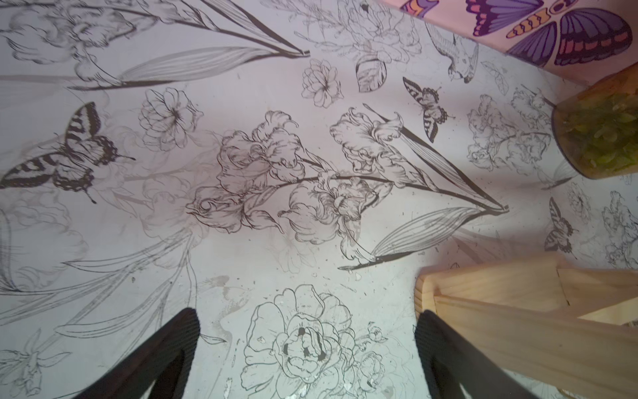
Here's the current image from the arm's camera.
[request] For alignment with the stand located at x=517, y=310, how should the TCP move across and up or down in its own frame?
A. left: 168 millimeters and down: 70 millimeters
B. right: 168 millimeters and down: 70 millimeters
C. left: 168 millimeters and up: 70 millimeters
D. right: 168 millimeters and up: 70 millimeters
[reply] B. right: 168 millimeters and down: 70 millimeters
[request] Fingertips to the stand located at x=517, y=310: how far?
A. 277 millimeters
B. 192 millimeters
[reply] B. 192 millimeters
